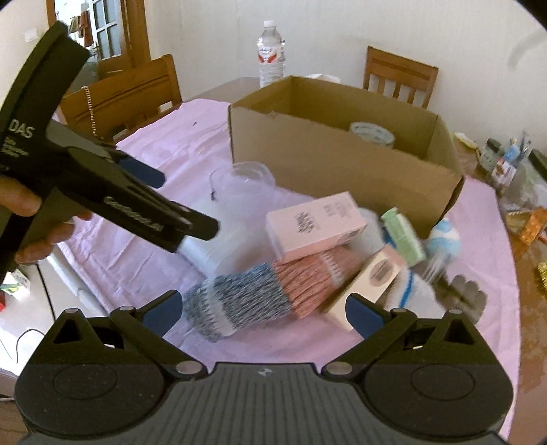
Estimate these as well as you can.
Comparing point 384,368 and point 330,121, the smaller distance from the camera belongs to point 384,368.
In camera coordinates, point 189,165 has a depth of 38.2 cm.
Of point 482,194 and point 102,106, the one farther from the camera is point 102,106.
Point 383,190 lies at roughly 26.7 cm from the camera.
